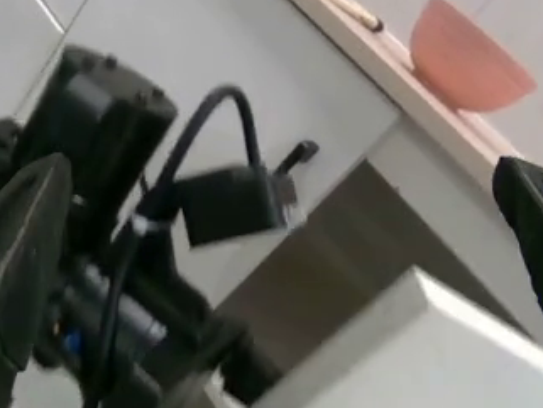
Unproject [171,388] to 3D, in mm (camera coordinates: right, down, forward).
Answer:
(-41, 74, 224)

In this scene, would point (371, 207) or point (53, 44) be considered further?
point (53, 44)

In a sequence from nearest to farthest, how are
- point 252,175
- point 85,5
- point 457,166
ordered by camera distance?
point 252,175
point 457,166
point 85,5

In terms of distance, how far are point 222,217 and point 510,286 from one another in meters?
0.306

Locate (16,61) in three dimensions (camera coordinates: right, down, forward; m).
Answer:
(-0.350, -0.195, 0.728)

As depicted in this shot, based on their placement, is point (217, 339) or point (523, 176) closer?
point (523, 176)

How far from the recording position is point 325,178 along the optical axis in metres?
0.515

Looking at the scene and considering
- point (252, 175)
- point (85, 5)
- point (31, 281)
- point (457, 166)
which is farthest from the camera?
point (85, 5)

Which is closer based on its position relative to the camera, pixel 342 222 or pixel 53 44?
pixel 342 222

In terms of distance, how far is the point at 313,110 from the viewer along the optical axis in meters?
0.517

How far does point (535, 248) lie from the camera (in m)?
0.108

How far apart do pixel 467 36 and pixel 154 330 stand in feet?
1.406

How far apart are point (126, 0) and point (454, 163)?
1.364ft

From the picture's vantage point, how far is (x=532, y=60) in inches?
37.63

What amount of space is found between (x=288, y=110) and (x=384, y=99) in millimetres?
96

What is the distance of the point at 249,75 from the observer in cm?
54.9

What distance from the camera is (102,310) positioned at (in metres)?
0.233

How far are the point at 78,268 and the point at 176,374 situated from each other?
6.5cm

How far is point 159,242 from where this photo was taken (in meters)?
0.241

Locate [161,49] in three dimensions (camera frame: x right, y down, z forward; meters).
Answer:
(-0.123, -0.172, 0.603)

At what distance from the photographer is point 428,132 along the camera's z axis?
1.486 ft

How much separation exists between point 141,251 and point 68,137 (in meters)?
0.058

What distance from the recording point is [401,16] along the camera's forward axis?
1058mm
